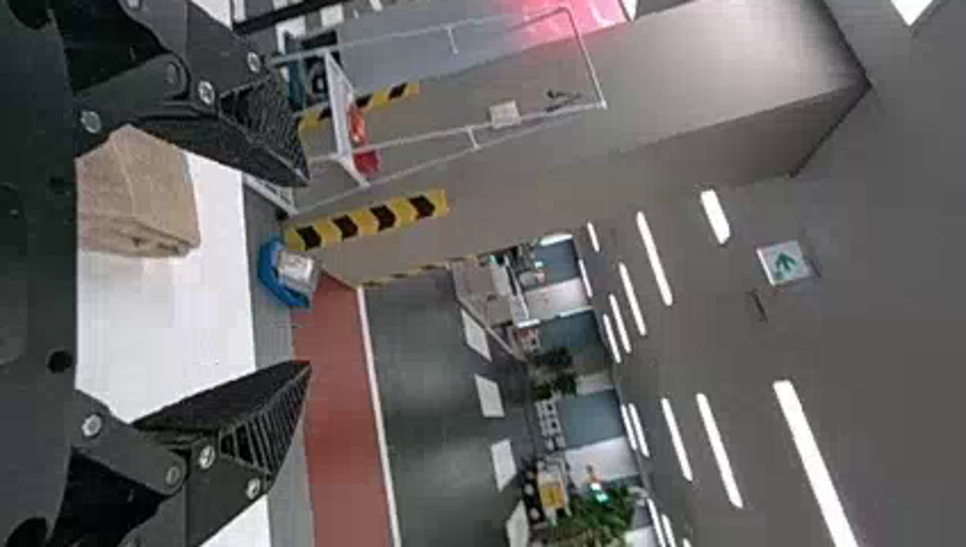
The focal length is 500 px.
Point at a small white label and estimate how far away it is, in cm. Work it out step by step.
Location: (782, 256)
Edges: (765, 269), (803, 256)
Apparent span = sqrt((803 - 765)^2 + (269 - 256)^2) = 40 px
True span: about 22.5 cm
Distance = focal length * true span / apparent span = 500 * 22.5 / 40 = 281.2 cm
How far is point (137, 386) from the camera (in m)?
0.376
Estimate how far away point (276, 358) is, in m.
2.064
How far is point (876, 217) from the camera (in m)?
2.268
